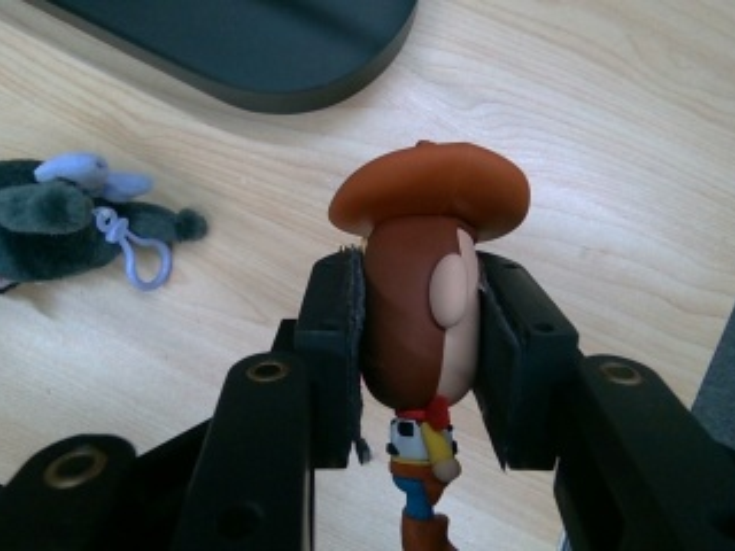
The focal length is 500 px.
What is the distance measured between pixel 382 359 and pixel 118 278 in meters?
0.221

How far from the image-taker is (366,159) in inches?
10.62

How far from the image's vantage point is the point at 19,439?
0.847 ft

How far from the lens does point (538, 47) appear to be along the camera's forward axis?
0.275 m

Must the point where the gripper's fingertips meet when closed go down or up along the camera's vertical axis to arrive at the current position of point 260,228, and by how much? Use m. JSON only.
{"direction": "up", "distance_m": 0.031}

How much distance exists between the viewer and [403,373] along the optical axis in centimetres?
8.6

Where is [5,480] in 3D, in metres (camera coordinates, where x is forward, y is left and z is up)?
(0.257, 0.186, -0.106)

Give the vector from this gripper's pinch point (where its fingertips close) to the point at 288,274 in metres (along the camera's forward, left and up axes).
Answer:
(0.154, 0.052, 0.007)

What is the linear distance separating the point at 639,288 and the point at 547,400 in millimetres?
230

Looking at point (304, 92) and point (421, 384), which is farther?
point (304, 92)

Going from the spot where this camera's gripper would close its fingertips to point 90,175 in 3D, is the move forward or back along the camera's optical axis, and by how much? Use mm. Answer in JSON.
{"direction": "forward", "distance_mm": 90}

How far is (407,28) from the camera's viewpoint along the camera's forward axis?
0.258m

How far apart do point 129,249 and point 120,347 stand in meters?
0.058

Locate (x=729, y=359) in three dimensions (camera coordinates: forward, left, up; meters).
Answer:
(0.954, -0.702, -0.163)

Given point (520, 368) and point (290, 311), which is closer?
point (520, 368)

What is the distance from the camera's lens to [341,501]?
0.262 meters

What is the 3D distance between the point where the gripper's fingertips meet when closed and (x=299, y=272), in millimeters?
161

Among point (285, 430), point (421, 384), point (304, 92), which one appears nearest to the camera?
point (285, 430)

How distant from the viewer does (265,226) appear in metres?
0.267

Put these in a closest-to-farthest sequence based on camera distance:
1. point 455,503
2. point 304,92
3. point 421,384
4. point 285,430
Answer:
point 285,430
point 421,384
point 304,92
point 455,503

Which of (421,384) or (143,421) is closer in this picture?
(421,384)

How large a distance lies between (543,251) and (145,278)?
213 mm

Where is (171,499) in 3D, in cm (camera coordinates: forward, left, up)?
(6.4, 2.5, -2.9)

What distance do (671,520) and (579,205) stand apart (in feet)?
0.818

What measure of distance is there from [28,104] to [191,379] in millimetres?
170

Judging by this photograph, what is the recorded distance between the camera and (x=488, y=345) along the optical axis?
0.288 feet

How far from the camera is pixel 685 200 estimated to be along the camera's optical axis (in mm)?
274
